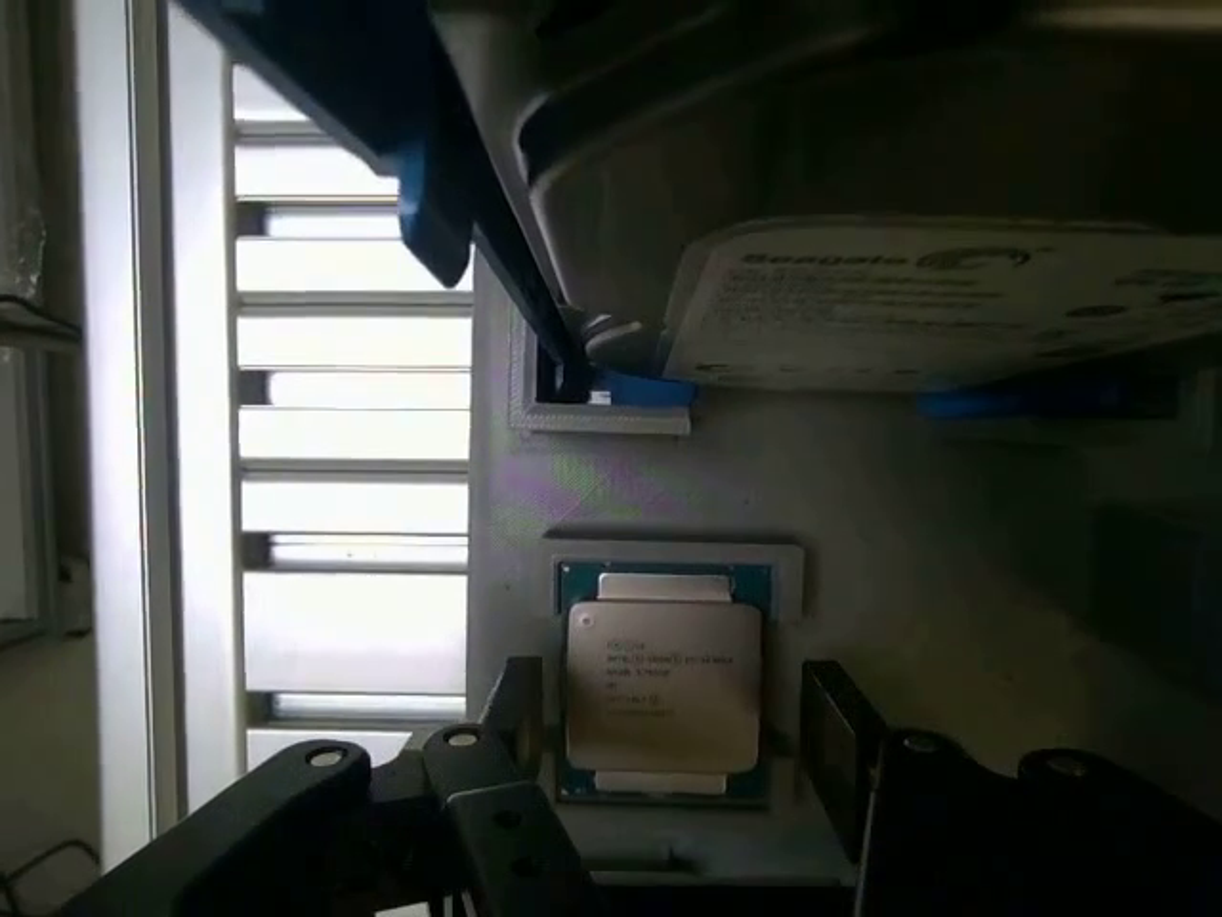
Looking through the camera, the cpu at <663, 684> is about 6.4 inches away.
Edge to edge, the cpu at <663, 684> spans 1.7 inches.
